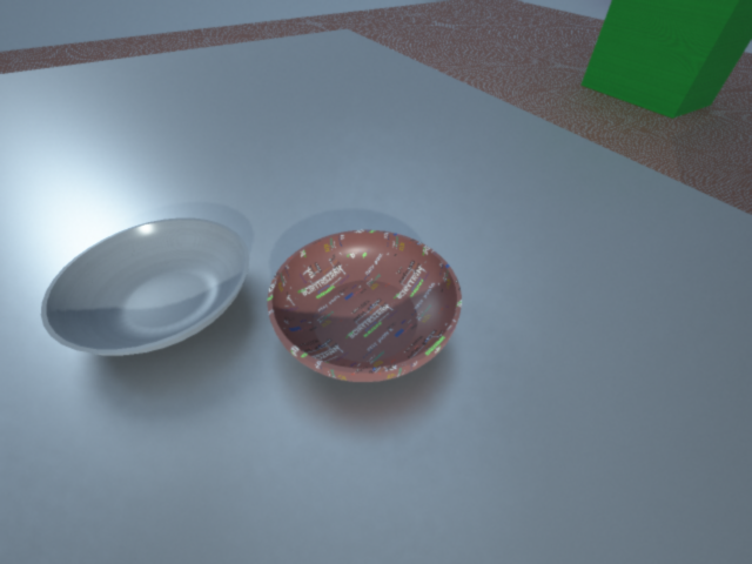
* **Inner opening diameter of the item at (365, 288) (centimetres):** 12.4
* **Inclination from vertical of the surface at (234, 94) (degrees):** 90
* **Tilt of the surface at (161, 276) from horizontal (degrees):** 0
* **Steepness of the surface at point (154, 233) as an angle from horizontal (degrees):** 57
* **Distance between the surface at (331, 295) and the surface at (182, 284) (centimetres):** 12.1
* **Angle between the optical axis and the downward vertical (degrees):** 45
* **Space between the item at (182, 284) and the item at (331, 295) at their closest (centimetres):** 2.2
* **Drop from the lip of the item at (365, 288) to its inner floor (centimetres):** 3.0
